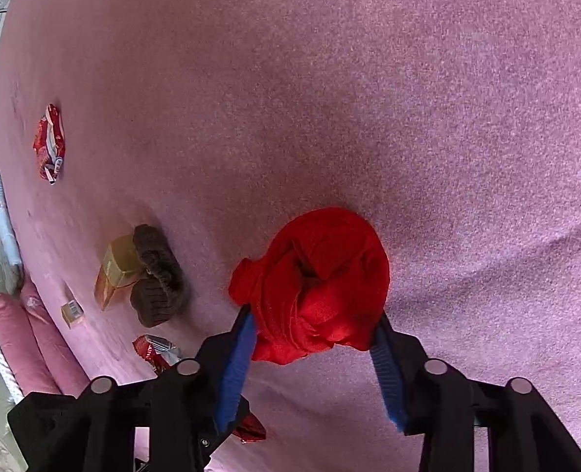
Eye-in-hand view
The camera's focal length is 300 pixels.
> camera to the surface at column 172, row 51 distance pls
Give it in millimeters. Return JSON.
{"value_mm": 140}
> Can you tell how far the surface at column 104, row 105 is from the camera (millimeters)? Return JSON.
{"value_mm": 193}
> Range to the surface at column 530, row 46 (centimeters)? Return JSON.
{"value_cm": 6.1}
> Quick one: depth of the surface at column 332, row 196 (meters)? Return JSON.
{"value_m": 0.121}
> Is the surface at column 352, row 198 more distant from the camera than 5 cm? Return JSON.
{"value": true}
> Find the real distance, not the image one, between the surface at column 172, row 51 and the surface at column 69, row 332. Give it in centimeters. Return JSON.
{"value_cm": 86.9}
